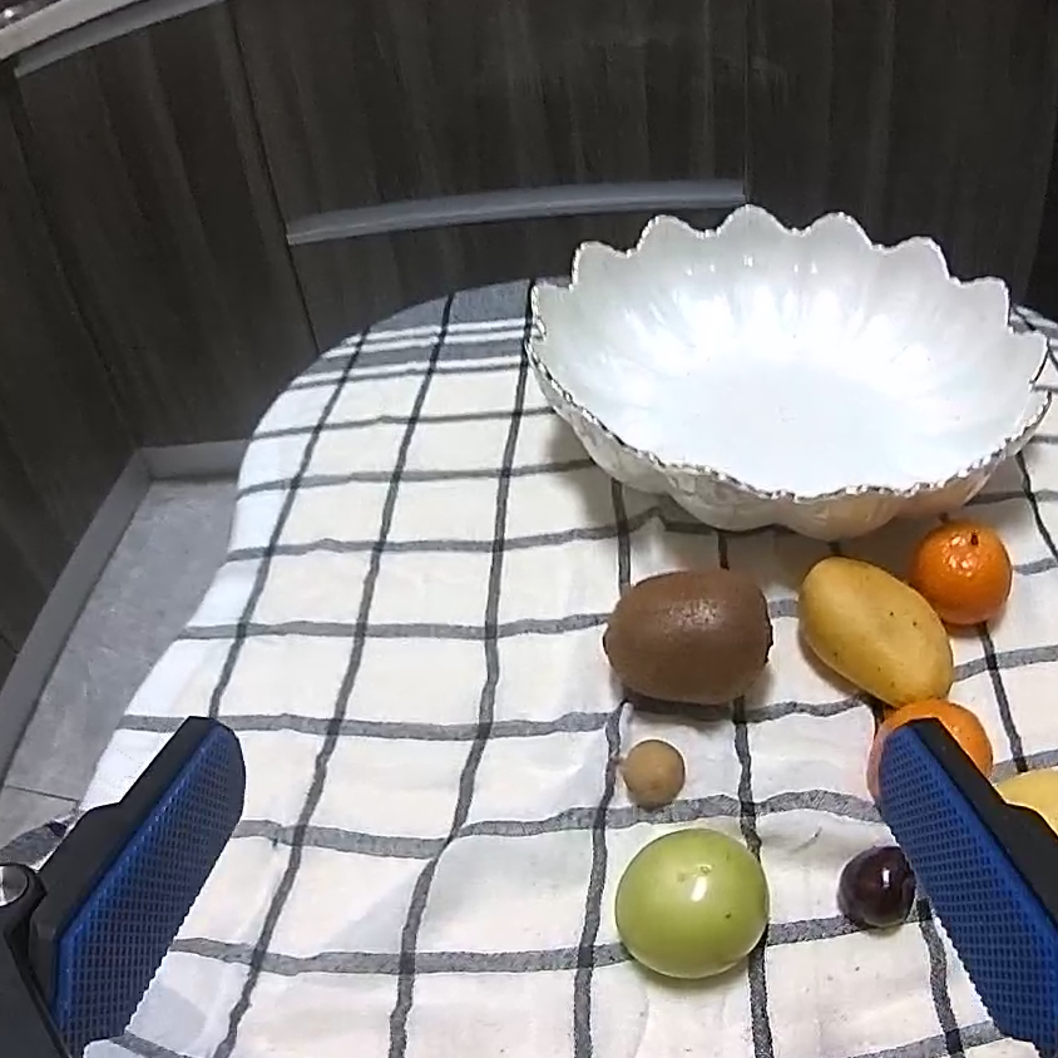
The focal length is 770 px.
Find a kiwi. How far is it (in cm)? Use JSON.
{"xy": [692, 634], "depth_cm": 27.5}
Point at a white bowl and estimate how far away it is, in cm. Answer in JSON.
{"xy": [810, 380], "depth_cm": 45.4}
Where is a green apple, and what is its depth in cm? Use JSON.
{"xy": [692, 894], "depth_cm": 20.1}
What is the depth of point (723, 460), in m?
0.403
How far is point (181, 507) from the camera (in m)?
1.194
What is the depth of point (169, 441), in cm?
117.0
